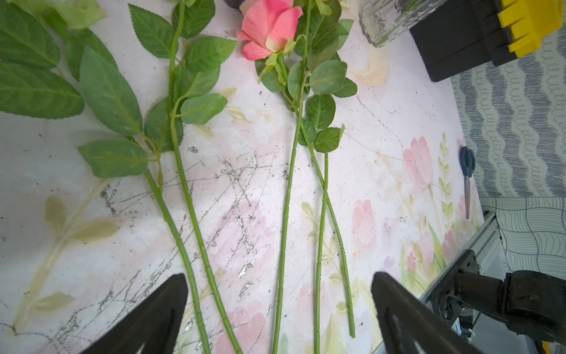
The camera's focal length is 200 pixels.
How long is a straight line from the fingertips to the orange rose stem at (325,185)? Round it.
Around 19 cm.

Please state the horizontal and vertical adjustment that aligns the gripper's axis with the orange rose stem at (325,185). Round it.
6 cm to the right; 5 cm down.

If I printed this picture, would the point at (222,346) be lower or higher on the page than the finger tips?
Lower.

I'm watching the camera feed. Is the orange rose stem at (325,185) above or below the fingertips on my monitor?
Above.

